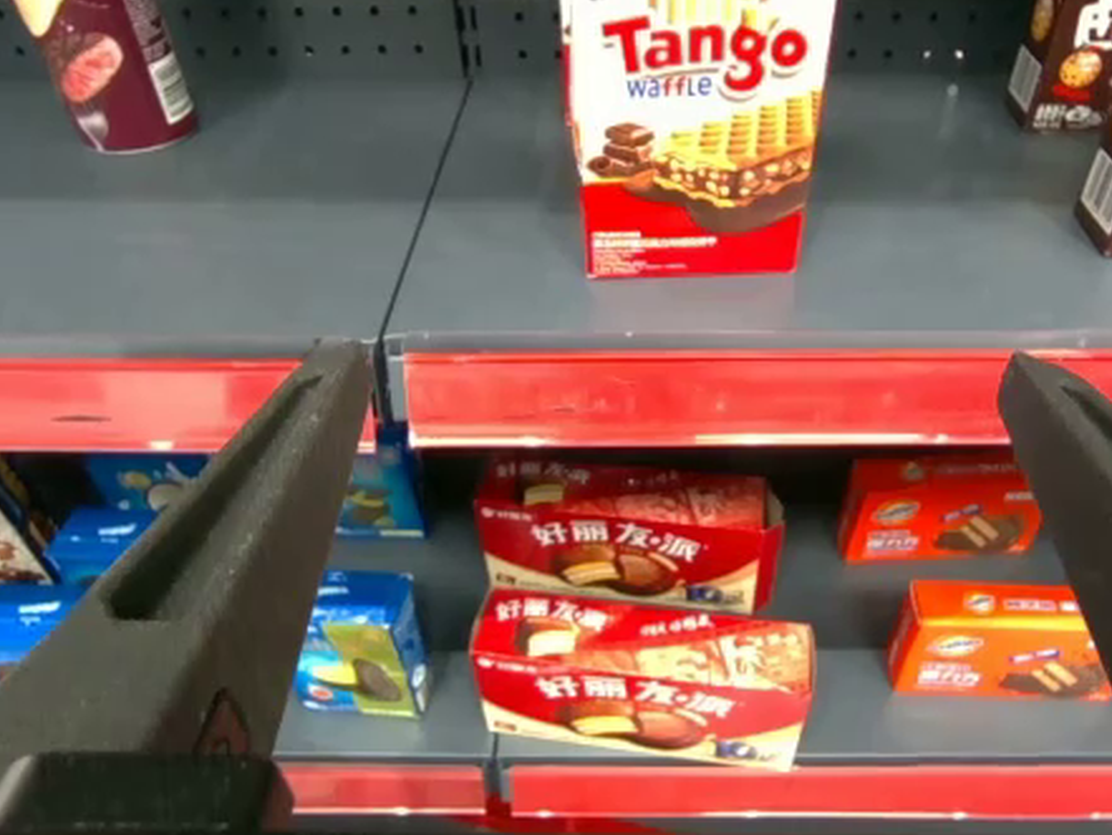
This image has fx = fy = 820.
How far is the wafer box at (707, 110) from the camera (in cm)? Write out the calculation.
Real span ≈ 9.8 cm
Edges: (568, 110), (820, 110)
Apparent span = 820 - 568 = 252 px
Depth = focal length × real span / apparent span = 820 × 9.8 / 252 = 31.9 cm
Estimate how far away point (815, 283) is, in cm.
35.7
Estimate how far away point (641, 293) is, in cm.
35.7
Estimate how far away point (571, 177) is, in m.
0.443
